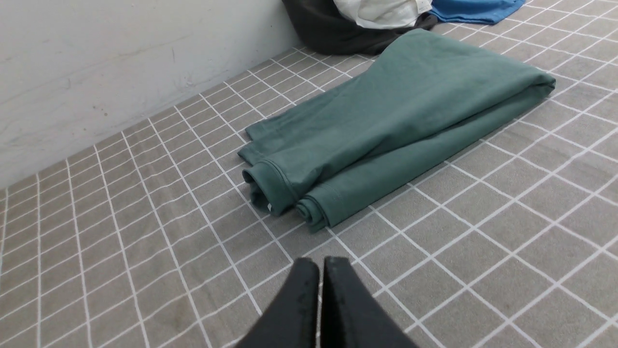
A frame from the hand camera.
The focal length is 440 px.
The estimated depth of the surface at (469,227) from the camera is 38.1 centimeters.
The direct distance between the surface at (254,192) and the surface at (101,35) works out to 37.3 centimeters.
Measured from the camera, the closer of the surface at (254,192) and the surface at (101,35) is the surface at (254,192).
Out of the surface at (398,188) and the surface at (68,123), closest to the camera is the surface at (398,188).
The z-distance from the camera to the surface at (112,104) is 70.5 centimeters.
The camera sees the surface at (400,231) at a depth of 40.0 centimeters.
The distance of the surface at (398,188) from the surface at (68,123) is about 53.8 centimeters.
